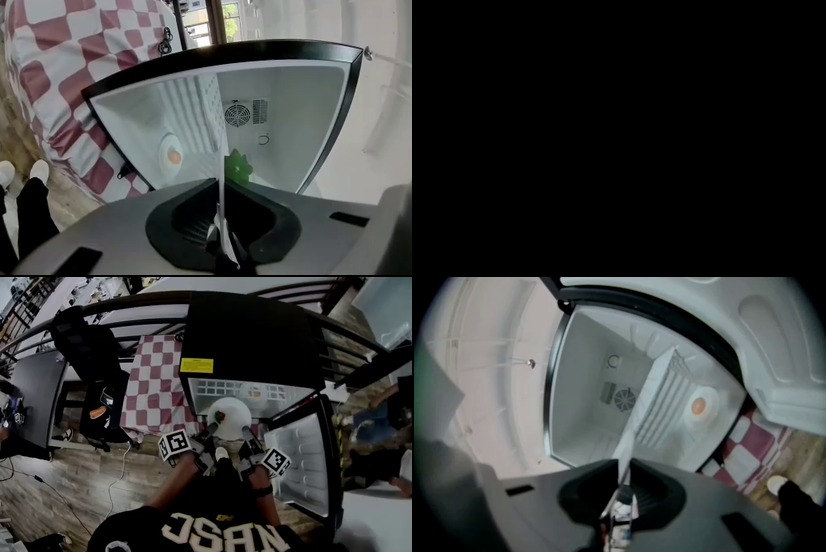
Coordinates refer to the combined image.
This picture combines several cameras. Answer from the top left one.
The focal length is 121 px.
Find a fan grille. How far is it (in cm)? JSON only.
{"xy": [239, 114], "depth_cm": 37.4}
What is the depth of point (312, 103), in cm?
18.3
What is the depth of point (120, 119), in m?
0.222
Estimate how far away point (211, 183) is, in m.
0.094
